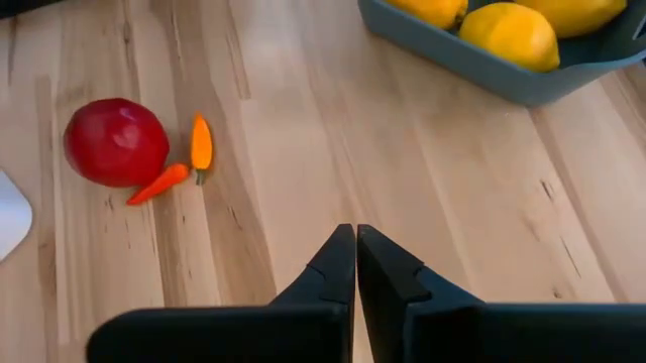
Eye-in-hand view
- farther object (point 531,54 | point 303,120): point 303,120
- farther from camera (point 527,76 vs point 471,107): point 471,107
- point 556,54 → point 527,76 length (mm): 28
- point 471,107 to point 204,259 dist (mm): 242
- foreground pick, point 204,259 vs point 556,54: point 556,54
- distance from camera to point 530,177 (mm): 240
